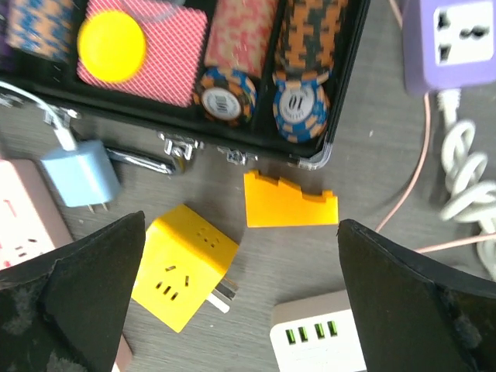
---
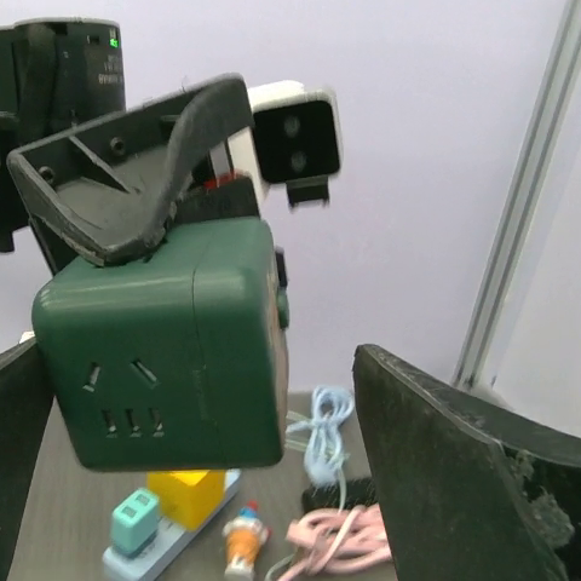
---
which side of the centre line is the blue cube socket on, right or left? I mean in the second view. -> Left.
